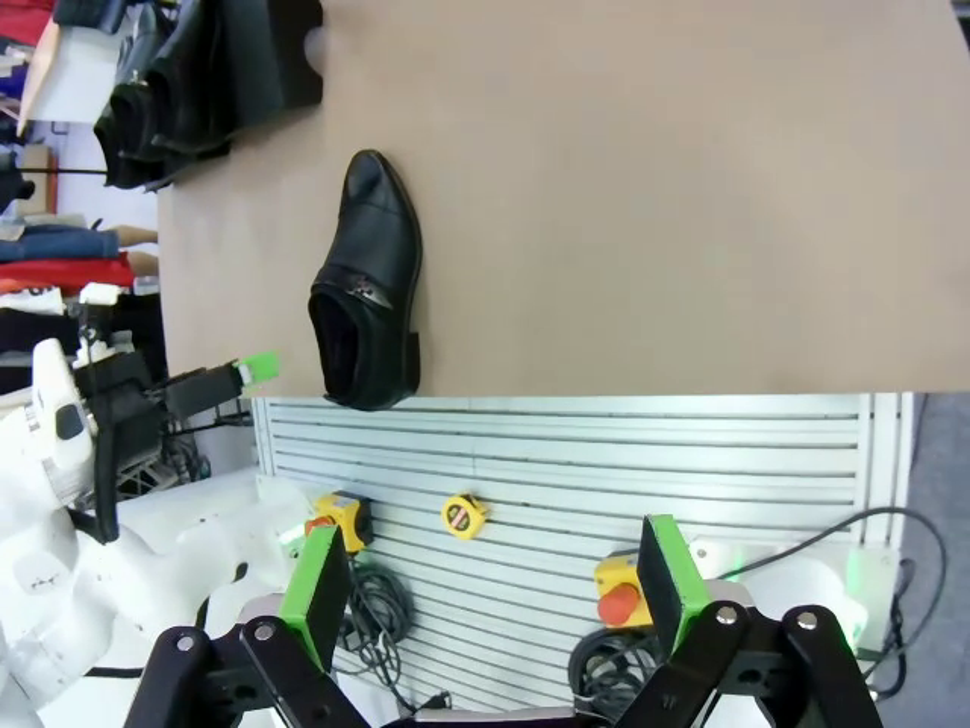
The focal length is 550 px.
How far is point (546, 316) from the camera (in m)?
0.494
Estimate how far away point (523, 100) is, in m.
0.472
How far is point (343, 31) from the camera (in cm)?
58.3
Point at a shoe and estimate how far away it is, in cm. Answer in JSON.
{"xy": [361, 294], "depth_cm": 51.5}
